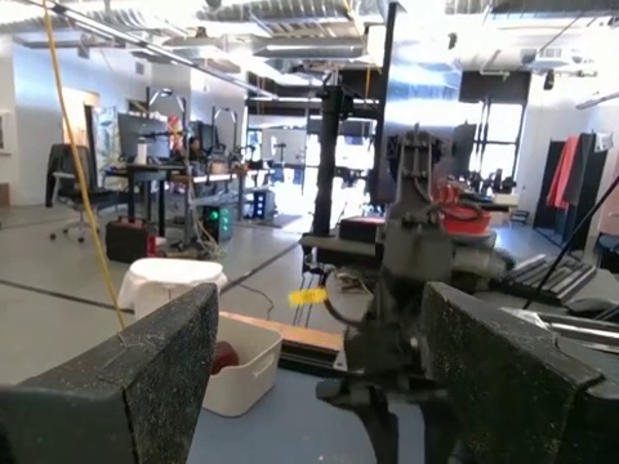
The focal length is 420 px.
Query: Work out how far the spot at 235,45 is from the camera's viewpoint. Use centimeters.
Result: roughly 529.3 cm
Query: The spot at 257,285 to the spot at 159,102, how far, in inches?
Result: roughly 123.6 in
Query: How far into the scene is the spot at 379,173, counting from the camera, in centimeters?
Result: roughly 93.3 cm
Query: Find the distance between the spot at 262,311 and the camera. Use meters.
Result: roughly 3.001 m
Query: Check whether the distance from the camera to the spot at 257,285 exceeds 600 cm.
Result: no
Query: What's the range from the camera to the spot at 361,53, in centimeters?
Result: roughly 531.0 cm
